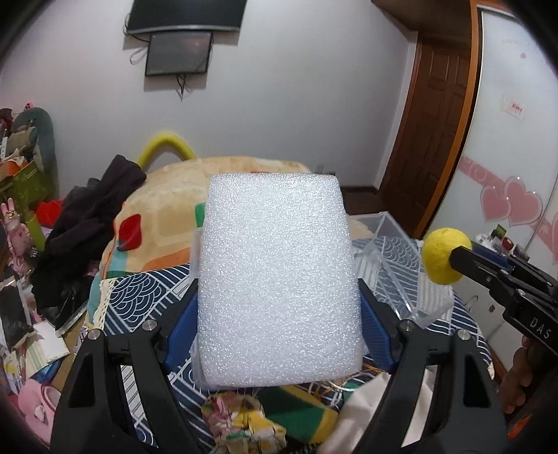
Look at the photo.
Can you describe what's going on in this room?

A robot's gripper is in front of a large white, speckled block in a cluttered room. Behind it are patterned fabrics, a clear plastic container and assorted belongings, with dark screens mounted on the wall. On the right, another black robot arm and a person's hand can be seen near a door.

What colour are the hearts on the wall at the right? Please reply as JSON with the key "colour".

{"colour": "pink"}

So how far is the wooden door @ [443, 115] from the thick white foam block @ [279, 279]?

86 inches

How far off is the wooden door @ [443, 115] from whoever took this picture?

52 inches

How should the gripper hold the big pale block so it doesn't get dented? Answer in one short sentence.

Grip it gently on its two sides with light, even pressure.

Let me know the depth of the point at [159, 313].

8 inches

